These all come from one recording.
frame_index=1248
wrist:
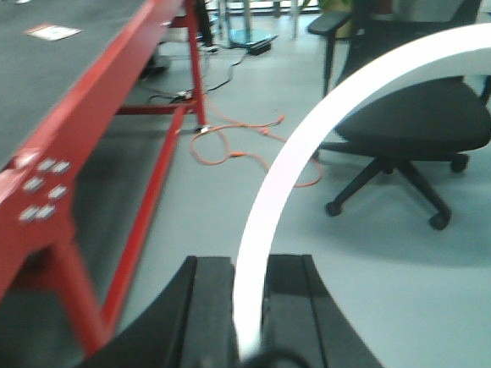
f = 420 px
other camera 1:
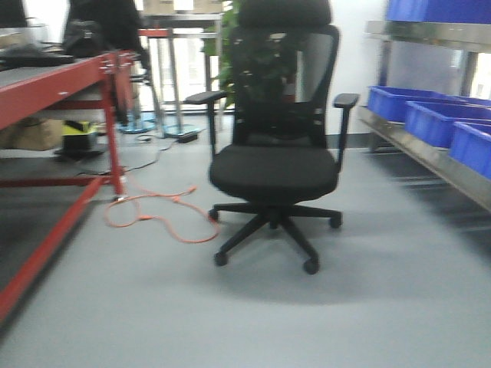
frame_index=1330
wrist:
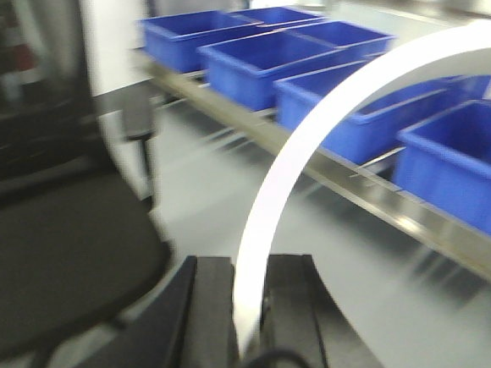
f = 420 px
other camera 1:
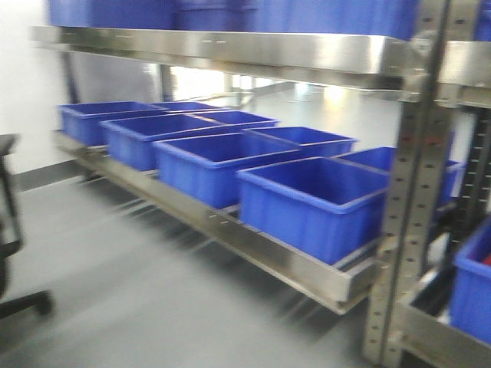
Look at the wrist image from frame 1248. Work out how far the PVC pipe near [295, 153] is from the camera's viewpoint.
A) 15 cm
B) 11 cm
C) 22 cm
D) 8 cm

B

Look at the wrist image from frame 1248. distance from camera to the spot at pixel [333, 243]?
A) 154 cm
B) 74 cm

A

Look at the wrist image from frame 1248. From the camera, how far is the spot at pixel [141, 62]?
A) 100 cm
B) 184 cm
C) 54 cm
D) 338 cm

A

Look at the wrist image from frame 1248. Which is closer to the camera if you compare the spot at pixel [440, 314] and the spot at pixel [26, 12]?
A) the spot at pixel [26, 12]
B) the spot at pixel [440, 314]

A

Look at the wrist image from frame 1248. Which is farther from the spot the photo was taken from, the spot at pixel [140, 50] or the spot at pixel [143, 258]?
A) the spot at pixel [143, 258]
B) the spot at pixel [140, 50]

A

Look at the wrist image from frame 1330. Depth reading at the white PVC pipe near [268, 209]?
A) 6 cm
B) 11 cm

B

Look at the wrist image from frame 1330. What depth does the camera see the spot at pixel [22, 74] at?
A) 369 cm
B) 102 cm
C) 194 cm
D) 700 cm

B

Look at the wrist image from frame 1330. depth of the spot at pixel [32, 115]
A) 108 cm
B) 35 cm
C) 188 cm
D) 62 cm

A

